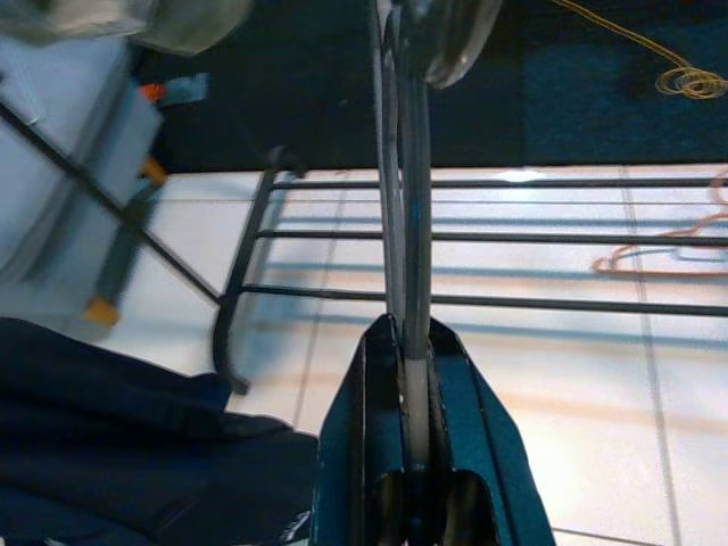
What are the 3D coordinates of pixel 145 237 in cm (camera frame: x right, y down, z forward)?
(-26.6, -3.9, 56.1)

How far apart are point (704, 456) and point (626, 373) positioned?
14.2 centimetres

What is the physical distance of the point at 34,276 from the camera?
27.37 inches

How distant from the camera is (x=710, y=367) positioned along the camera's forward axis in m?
0.70

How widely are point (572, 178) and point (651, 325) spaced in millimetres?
311

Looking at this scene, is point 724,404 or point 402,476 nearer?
point 402,476

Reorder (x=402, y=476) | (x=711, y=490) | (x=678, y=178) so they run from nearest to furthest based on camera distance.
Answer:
1. (x=402, y=476)
2. (x=711, y=490)
3. (x=678, y=178)

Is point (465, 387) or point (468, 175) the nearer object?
point (465, 387)

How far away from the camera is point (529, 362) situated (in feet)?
2.46

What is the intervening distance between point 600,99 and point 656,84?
0.12 metres

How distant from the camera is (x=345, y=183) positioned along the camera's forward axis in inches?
38.73

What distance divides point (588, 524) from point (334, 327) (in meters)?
0.49

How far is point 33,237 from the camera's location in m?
0.67

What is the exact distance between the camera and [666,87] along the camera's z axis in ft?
3.10

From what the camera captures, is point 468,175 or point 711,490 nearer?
point 711,490

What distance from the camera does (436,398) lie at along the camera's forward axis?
75 millimetres

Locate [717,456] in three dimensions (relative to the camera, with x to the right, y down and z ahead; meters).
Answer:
(0.501, 0.265, 0.649)

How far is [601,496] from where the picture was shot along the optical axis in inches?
25.77

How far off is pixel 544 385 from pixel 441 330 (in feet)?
2.38

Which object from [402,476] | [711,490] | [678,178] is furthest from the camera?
[678,178]

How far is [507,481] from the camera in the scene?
6.4cm

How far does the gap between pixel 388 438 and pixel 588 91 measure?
3.636ft

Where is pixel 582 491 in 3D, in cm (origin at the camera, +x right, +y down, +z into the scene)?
(31.9, 32.2, 66.2)
